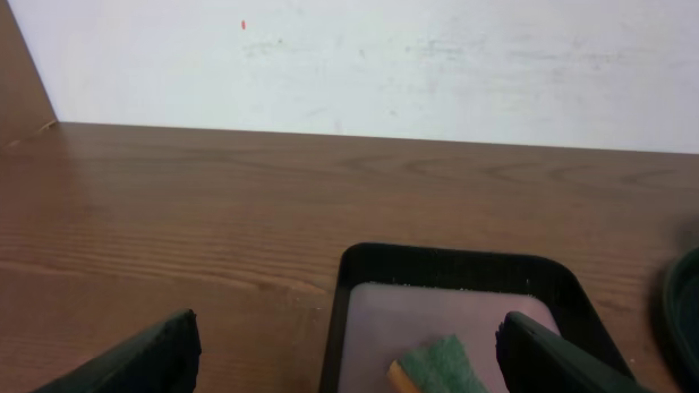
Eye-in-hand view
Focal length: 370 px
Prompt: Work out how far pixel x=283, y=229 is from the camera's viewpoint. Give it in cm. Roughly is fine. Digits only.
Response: 40

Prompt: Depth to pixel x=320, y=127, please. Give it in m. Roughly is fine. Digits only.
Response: 0.59

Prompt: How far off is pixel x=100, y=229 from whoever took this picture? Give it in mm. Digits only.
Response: 390

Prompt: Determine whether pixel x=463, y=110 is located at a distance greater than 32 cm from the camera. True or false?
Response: True

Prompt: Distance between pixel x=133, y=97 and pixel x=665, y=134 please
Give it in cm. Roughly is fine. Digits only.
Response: 85

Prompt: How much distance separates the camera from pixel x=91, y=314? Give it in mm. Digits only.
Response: 296

